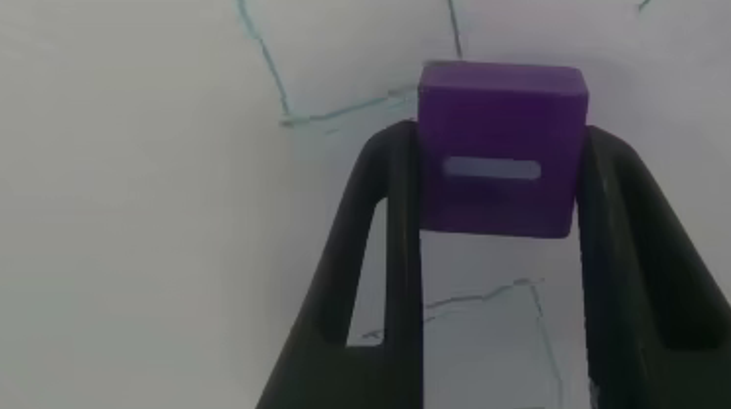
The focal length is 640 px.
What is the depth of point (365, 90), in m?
0.145
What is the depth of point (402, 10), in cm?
13.7
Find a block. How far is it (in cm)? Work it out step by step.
Pixel: (500, 110)
Edges: (495, 232), (504, 64)
Apparent size = sqrt((504 - 495)^2 + (232 - 64)^2) = 168 px
Real size: about 3.2 cm
Distance = focal length * real size / apparent size = 640 * 3.2 / 168 = 12.2 cm
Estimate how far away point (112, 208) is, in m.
0.159
